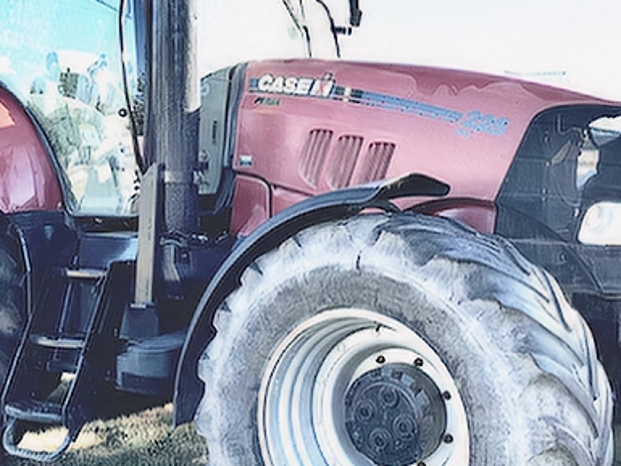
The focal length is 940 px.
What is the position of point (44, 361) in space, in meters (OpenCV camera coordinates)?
(-1.06, 0.52, 3.78)

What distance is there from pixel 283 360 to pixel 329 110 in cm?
96

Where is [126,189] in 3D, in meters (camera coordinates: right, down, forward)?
(-0.77, -0.18, 3.97)

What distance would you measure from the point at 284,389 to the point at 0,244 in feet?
5.02

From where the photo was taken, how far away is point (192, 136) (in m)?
3.47

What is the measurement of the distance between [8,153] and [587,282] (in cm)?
236

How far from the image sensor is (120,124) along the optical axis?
3.98m

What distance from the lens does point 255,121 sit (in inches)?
142

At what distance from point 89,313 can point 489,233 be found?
5.50ft

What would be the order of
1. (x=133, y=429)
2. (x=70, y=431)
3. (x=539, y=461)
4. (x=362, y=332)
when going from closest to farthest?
(x=539, y=461) < (x=362, y=332) < (x=70, y=431) < (x=133, y=429)

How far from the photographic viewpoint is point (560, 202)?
10.4ft

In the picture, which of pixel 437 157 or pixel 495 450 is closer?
pixel 495 450

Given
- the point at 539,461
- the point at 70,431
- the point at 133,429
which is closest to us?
the point at 539,461

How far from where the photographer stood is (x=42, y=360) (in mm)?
3781

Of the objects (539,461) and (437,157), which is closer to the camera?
(539,461)

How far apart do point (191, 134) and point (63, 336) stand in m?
1.01

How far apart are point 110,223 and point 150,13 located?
0.96 m

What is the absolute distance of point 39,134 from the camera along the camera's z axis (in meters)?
4.05

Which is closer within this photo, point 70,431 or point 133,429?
point 70,431

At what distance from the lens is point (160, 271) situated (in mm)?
3499

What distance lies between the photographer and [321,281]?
9.23ft

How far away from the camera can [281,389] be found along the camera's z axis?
9.90 feet

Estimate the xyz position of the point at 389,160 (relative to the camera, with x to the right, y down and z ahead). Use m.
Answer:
(0.28, -0.25, 3.26)
